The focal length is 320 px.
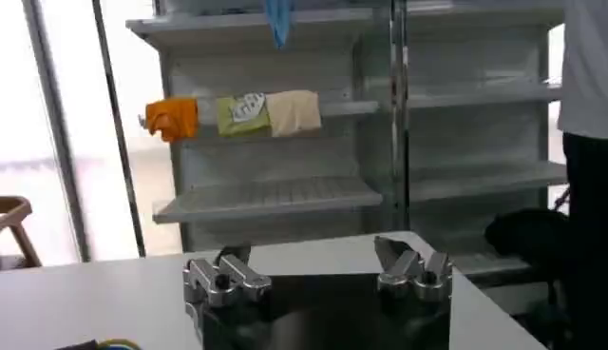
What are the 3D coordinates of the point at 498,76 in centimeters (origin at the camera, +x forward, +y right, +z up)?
(160.8, 98.3, 53.7)

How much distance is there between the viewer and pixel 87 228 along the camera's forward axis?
6.036ft

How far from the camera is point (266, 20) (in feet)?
3.769

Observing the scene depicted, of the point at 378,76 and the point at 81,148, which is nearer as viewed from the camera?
the point at 378,76

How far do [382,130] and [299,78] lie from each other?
1.808 ft

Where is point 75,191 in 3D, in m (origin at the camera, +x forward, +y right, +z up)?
(1.795, -1.338, -0.061)

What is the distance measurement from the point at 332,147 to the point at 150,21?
3.044 ft

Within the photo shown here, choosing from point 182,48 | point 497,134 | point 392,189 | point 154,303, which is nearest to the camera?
point 154,303

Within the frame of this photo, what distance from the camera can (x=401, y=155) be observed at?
1.123 metres

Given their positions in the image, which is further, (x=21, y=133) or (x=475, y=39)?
(x=21, y=133)

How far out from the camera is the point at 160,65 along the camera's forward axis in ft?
4.882

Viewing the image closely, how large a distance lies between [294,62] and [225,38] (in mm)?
350

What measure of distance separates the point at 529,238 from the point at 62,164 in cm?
236.4

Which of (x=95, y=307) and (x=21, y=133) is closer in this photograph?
(x=95, y=307)

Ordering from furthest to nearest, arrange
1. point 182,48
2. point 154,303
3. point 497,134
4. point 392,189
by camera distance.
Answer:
point 497,134 → point 182,48 → point 392,189 → point 154,303

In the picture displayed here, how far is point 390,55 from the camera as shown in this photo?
3.495ft

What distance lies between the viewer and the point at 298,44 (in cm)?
147.7

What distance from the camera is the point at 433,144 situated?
1.621 m

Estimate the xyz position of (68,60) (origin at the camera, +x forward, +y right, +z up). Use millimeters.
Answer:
(1666, -1279, 644)

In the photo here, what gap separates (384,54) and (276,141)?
0.660 meters

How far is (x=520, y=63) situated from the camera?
1.603 metres

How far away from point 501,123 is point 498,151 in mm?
148

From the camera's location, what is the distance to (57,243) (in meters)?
1.872
